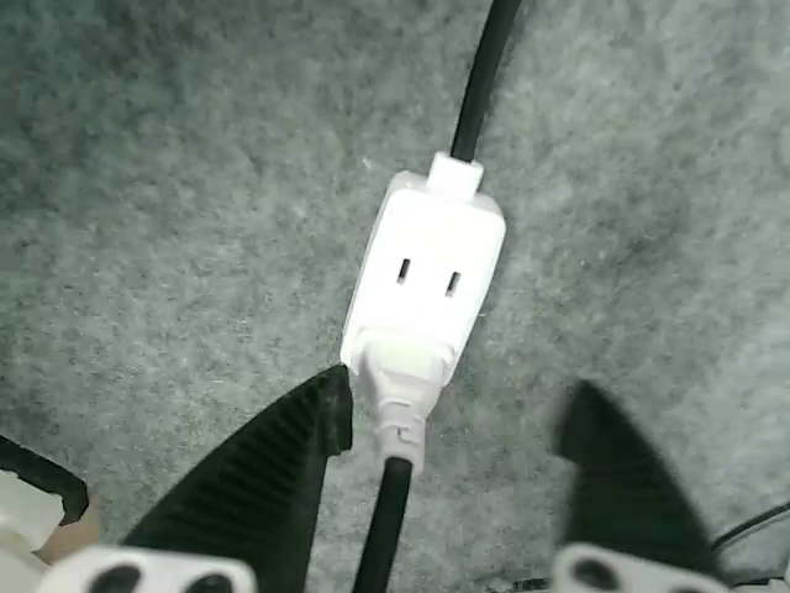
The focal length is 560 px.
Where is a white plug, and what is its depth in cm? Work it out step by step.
Pixel: (435, 246)
Endpoints: (379, 413), (462, 162)
Size in the image = sqrt((462 - 379)^2 + (413 - 162)^2) = 264 px
Actual size: about 5.8 cm
Distance from the camera = focal length * actual size / size in the image = 560 * 5.8 / 264 = 12.3 cm
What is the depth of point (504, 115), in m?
0.13
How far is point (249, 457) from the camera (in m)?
0.10
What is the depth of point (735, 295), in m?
0.15
